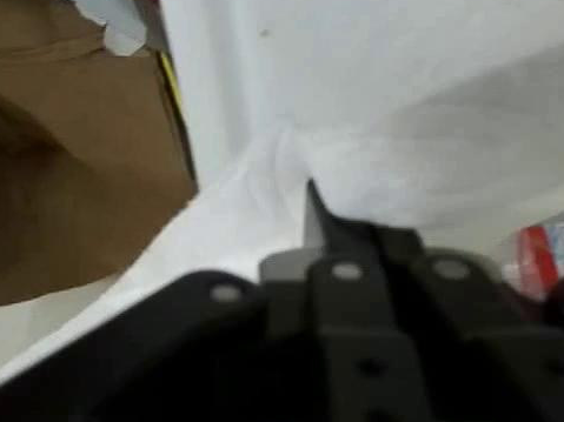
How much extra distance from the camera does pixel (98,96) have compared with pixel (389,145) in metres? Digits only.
0.344
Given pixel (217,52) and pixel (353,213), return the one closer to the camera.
pixel (353,213)
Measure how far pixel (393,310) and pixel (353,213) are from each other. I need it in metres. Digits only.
0.030
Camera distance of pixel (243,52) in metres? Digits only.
0.258
